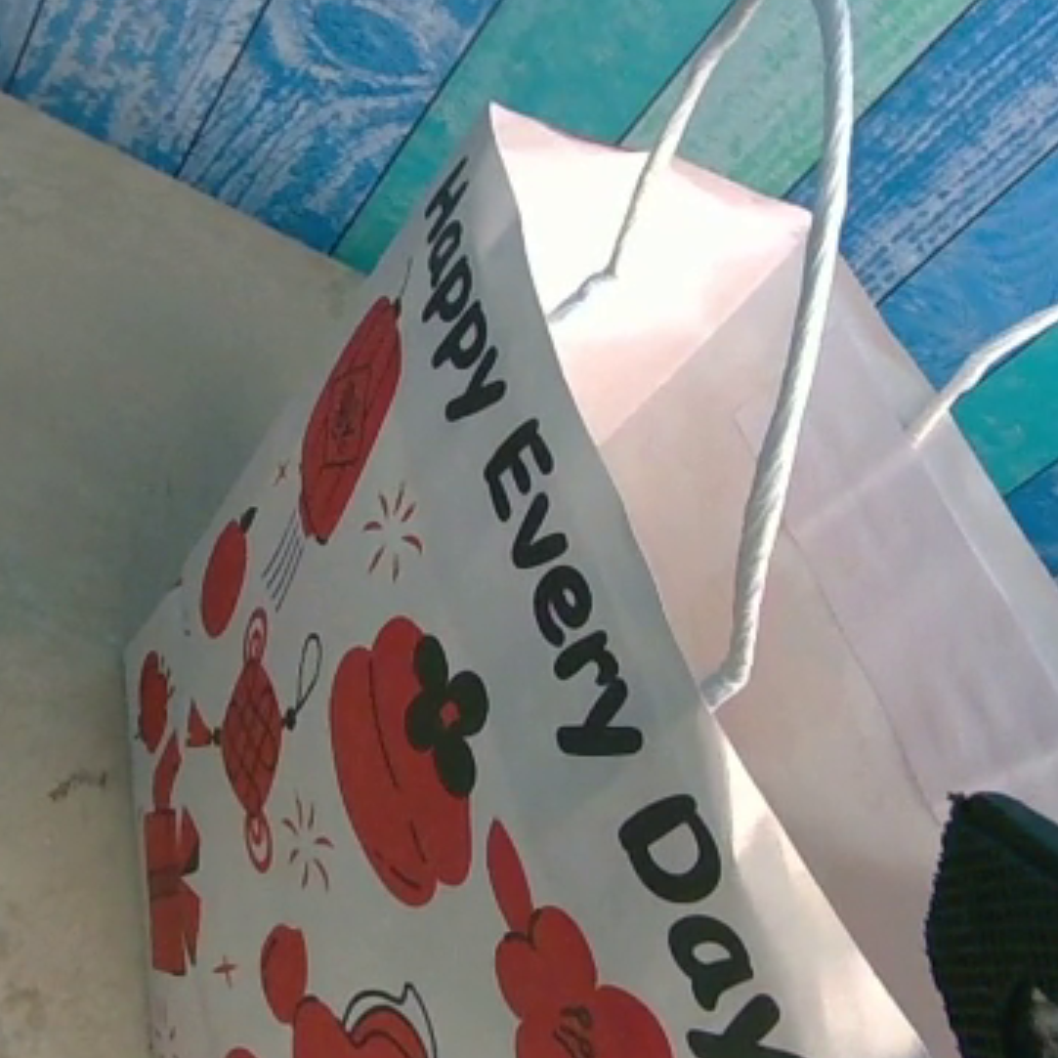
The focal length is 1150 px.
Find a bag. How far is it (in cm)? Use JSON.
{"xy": [496, 904], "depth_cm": 20.6}
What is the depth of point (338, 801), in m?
0.255
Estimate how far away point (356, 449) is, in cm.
26.7
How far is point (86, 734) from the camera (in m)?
0.399
